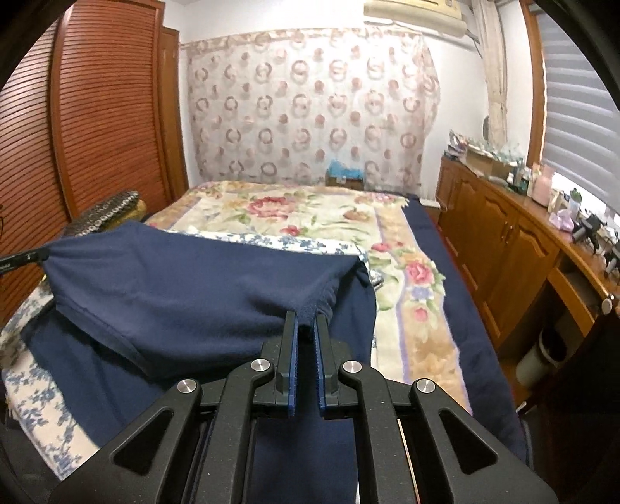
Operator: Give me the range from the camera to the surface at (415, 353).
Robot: ~0.51 meters
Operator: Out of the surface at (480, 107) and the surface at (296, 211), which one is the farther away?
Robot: the surface at (480, 107)
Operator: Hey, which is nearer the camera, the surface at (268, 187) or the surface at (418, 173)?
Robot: the surface at (268, 187)
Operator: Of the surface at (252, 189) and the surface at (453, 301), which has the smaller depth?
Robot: the surface at (453, 301)
